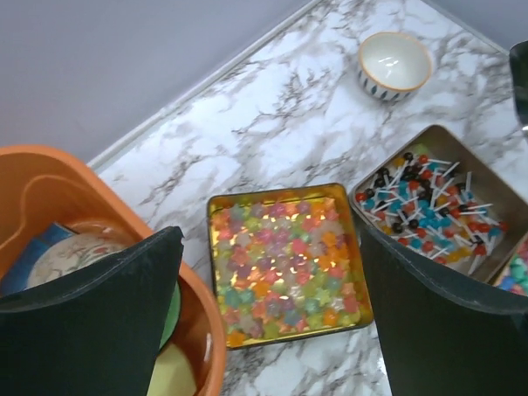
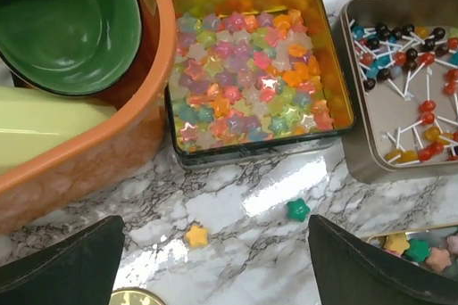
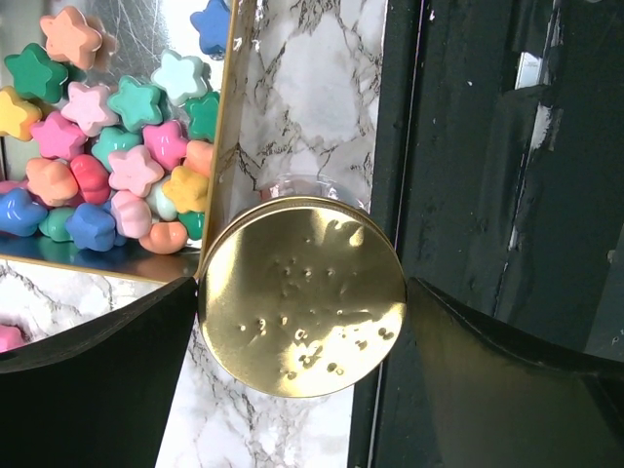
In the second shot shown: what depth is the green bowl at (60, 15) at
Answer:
30.8 cm
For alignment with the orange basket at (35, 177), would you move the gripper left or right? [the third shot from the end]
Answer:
left
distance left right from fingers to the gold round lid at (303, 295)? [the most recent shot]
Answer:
right by 0.2 cm
